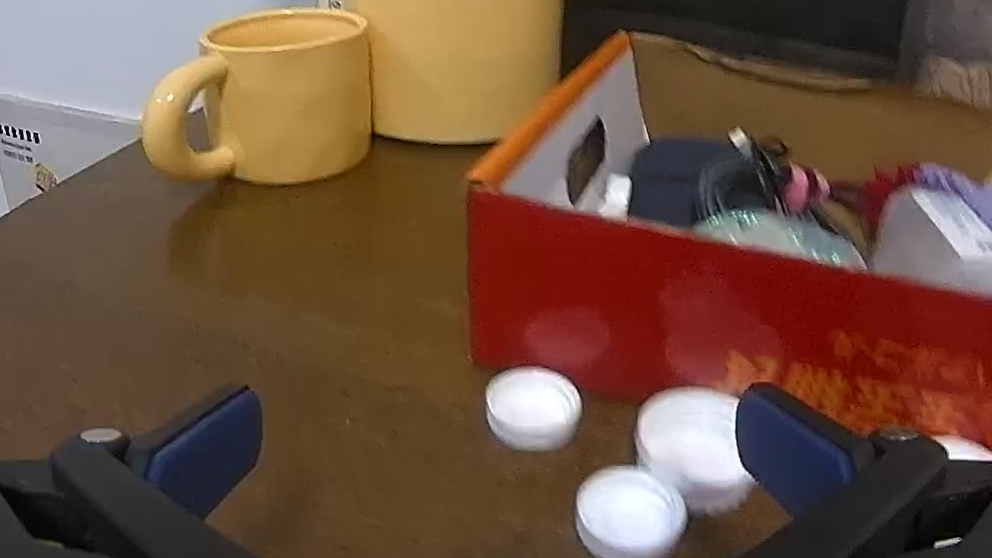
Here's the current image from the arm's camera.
> If a pointer landed on the yellow mug when it was meant for the small cap seen at (535, 406), which direction would correct it, left or right?
Right
> Is the yellow mug the wrong answer to 'which is more to the left in this image, the yellow mug or the small cap seen at (535, 406)?'
No
> On a crowded shelf, which would be harder to squeeze into a gap, the yellow mug or the small cap seen at (535, 406)?
The yellow mug
